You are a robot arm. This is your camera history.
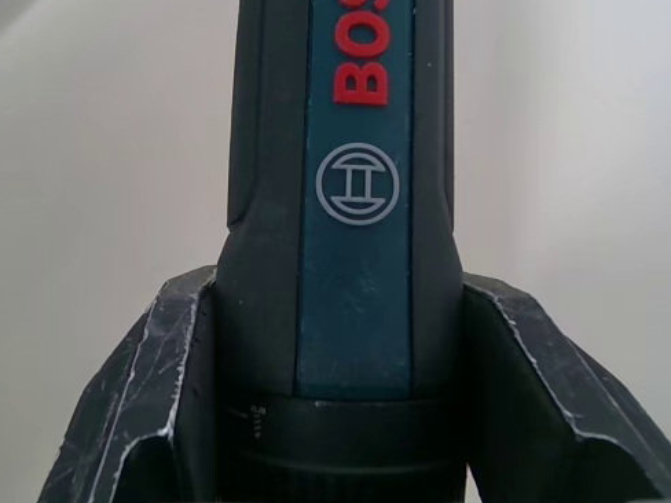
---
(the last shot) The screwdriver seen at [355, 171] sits 7.4 centimetres from the camera.
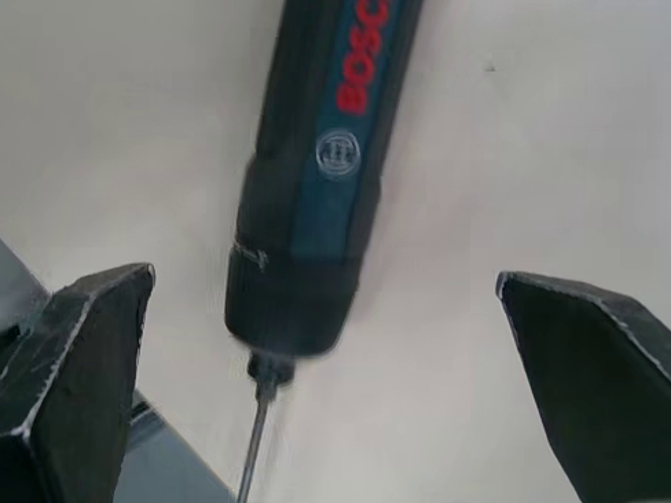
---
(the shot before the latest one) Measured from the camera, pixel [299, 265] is 7.3 centimetres away.
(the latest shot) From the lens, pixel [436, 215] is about 16.8 centimetres away.
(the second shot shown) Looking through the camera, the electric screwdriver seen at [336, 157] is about 13.4 centimetres away.
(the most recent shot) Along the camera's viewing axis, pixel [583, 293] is 8.2 centimetres out.
